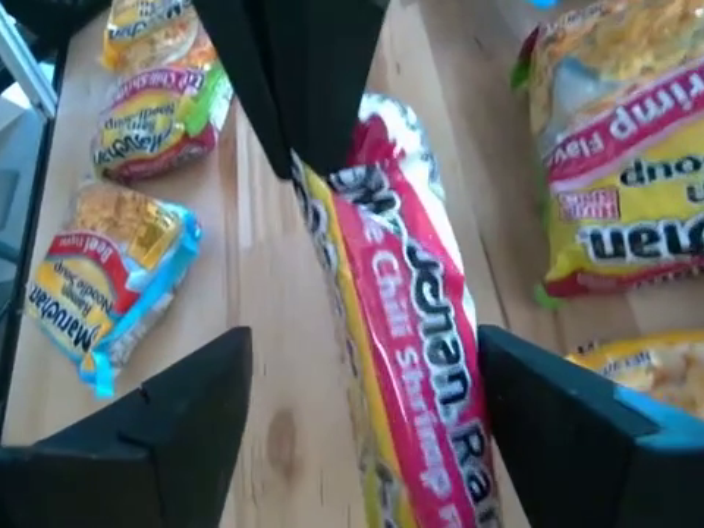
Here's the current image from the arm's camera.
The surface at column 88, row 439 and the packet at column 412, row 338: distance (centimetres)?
Estimated: 5.7 centimetres.
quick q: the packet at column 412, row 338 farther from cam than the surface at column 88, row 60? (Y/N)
N
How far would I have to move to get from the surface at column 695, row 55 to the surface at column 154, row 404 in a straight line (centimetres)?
That's roughly 18.4 centimetres.
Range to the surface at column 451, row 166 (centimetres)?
The surface at column 451, row 166 sits about 22.8 centimetres away.
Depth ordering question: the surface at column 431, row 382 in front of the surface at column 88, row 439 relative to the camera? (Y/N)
N
